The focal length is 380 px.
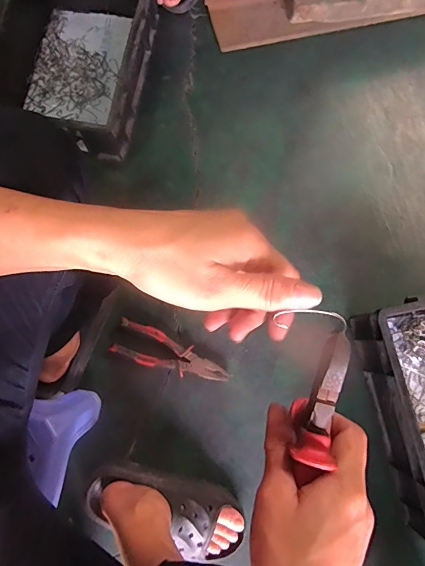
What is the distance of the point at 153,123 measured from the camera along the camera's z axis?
71.4 cm

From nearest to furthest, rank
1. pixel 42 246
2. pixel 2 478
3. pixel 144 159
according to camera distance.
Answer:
pixel 42 246, pixel 2 478, pixel 144 159

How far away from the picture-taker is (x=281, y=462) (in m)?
0.237

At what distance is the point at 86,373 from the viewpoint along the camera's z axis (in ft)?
2.090

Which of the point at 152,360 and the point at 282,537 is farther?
the point at 152,360

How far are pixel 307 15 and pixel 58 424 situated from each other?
84.8 centimetres

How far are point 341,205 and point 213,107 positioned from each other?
31.0cm

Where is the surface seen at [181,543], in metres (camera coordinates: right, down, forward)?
(-0.047, 0.364, 0.550)

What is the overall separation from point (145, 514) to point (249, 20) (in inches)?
34.66

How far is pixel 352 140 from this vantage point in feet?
2.465

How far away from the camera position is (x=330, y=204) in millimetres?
726

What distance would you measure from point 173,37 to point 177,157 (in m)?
0.280

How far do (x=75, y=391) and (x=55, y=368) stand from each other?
70mm

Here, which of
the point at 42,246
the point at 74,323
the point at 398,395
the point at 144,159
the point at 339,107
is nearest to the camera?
the point at 42,246

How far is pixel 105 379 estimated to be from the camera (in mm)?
638

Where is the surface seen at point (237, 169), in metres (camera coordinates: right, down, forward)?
(0.043, -0.214, 0.704)

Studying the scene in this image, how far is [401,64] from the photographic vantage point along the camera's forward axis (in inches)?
31.65

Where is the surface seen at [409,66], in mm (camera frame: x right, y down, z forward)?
(405, -452, 804)

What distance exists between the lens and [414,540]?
0.681 metres

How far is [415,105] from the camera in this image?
0.782 m

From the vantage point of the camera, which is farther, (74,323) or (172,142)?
(172,142)

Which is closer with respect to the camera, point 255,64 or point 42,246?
point 42,246

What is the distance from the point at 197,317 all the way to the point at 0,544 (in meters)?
0.401
